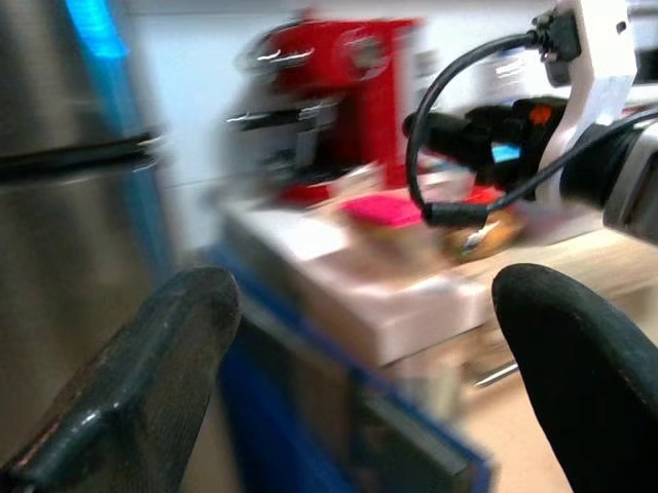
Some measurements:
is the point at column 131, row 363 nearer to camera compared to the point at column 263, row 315 yep
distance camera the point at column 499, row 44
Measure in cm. 23.2 cm
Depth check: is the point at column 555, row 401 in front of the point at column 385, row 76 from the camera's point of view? yep
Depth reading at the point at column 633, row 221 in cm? 21.8 cm
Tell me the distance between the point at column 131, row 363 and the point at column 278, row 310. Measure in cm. 44.5 cm
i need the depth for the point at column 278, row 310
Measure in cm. 50.1 cm
